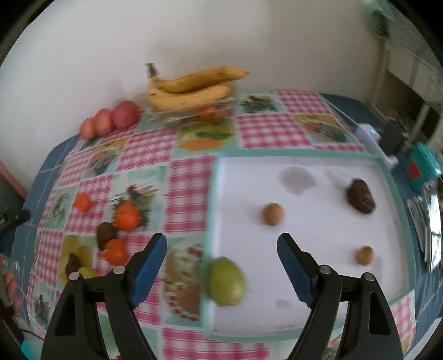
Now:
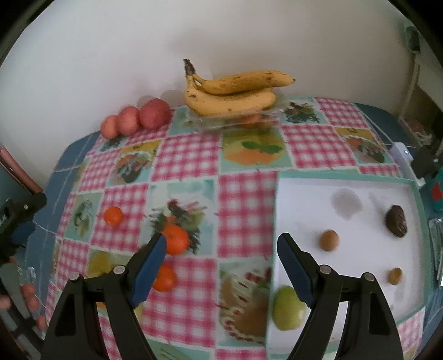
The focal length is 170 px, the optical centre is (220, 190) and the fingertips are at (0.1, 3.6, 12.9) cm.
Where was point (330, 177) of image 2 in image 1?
[275, 154]
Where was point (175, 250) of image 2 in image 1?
[126, 225]
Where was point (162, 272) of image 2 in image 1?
[113, 246]
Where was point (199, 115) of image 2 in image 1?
[158, 111]
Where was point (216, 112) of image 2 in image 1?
[172, 107]
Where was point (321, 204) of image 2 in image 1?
[266, 181]
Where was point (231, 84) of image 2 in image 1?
[188, 81]
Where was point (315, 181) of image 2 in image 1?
[259, 160]
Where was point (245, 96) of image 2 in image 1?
[200, 91]
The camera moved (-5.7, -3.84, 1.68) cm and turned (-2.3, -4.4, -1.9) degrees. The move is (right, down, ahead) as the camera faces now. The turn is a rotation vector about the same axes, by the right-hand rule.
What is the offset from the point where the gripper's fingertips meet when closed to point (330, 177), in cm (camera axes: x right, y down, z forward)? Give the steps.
In image 1: (275, 154)
Lens distortion: too large to triangulate
Depth by eye ≈ 20.1 cm
Right of the camera ≈ 15.2 cm
Down from the camera ≈ -1.8 cm
Offset = (right, down, depth) - fingertips = (15.2, -1.8, 20.1) - (0.1, 3.6, 12.9) = (15.1, -5.4, 7.2) cm
Is that point where the fingertips would close? no
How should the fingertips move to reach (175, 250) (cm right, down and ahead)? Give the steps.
In image 1: (126, 225)
Lens distortion: significant, but it mostly cancels in the depth
Corrected for the turn = (126, 225) rotated by (2.3, 4.4, 1.9) degrees = (142, 214)
Parallax in y = 214 - 250 = -36 px
Pixels from centre = 214 - 190 = 24 px
Depth = (focal length × move down - pixels from centre × move ahead) / parallax = (170 × (-3.84) - 24 × 1.68) / (-36) = (-652.8 - 40.32) / (-36) = -693.12 / (-36) = 19.3 cm
Right of the camera ≈ -5.5 cm
Down from the camera ≈ 7.3 cm
Offset = (right, down, depth) - fingertips = (-5.5, 7.3, 19.3) - (0.1, 3.6, 12.9) = (-5.6, 3.7, 6.4) cm
Is that point where the fingertips would close? no
